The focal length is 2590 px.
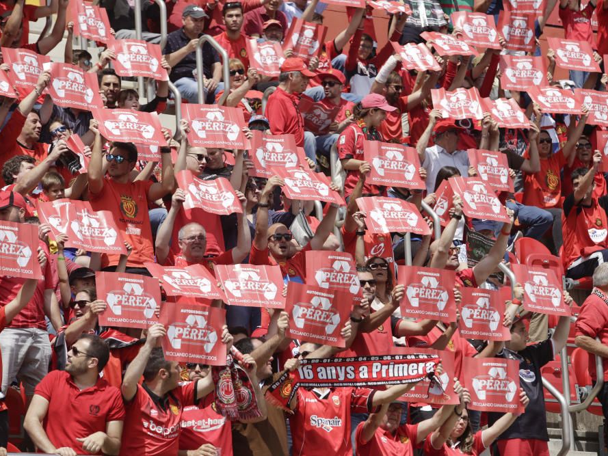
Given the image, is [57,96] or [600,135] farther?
[600,135]

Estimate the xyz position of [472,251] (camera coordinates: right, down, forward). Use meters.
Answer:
(1.42, 0.20, 21.77)

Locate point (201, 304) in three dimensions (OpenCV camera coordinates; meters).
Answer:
(-0.62, 0.46, 15.74)

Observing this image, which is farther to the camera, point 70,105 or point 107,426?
point 70,105

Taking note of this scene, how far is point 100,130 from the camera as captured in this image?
18.0 meters

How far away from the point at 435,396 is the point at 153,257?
2.52 m

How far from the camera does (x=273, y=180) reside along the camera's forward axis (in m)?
18.7

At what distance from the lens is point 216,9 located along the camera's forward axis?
1022 inches

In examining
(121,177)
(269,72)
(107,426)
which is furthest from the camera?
(269,72)

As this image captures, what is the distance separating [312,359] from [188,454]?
1.40 meters

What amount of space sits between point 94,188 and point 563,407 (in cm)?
380

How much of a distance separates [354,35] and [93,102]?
23.9 feet

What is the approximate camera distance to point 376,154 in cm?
2023

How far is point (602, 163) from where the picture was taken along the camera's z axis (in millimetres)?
25297

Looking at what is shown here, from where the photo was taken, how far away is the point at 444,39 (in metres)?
25.4

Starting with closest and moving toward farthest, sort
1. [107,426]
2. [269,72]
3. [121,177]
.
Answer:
[107,426] < [121,177] < [269,72]

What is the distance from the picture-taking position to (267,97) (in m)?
23.2

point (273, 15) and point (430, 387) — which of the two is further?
point (273, 15)

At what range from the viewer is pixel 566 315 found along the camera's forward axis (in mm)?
19860

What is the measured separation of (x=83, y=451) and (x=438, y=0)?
726 inches

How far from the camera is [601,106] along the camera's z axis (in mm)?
26235

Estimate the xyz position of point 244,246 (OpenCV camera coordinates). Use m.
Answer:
(-0.41, 0.13, 17.98)

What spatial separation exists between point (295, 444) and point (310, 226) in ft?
14.3
